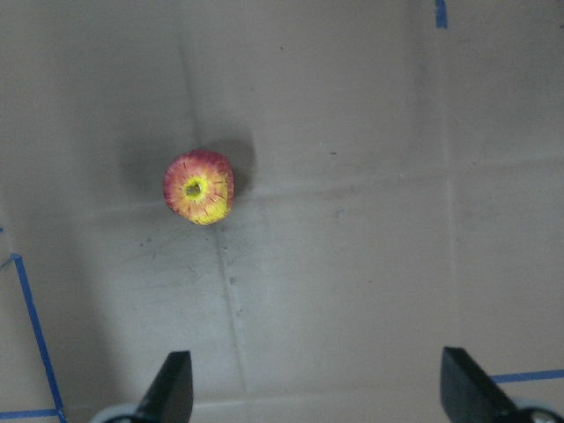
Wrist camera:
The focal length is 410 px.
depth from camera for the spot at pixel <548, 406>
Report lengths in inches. 17.9
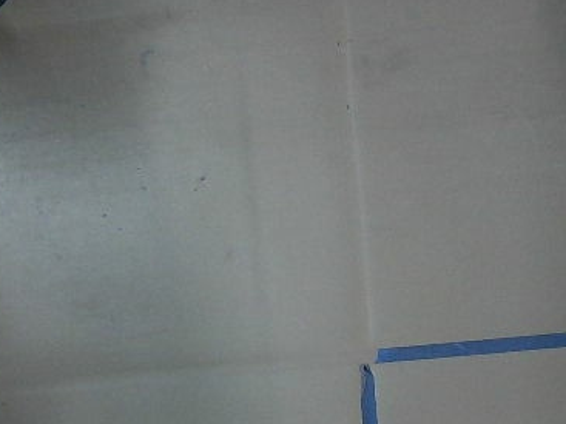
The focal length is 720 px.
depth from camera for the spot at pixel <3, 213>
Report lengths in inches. 18.0
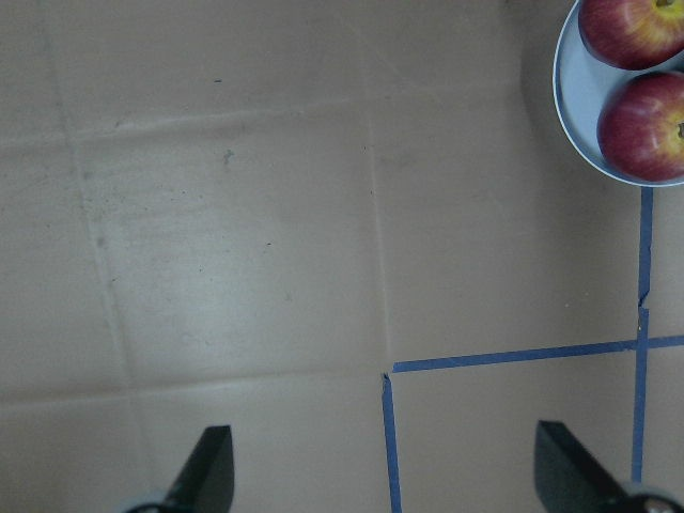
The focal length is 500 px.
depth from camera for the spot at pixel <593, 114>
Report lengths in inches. 15.8
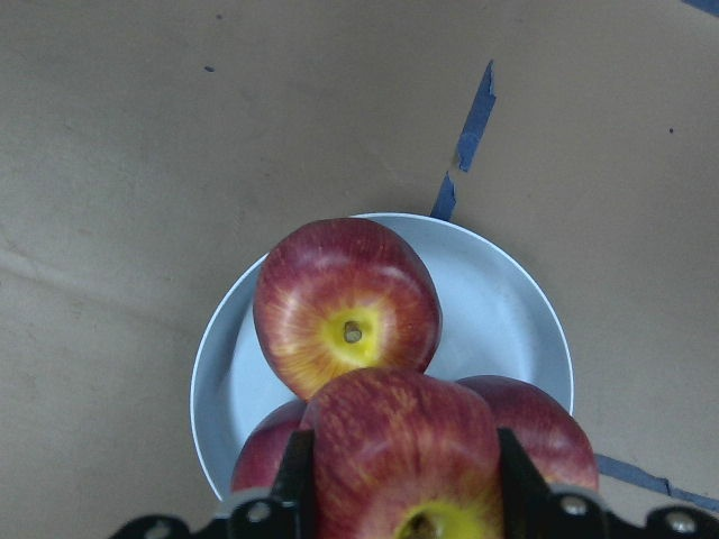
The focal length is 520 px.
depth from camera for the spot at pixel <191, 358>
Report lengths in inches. 10.3
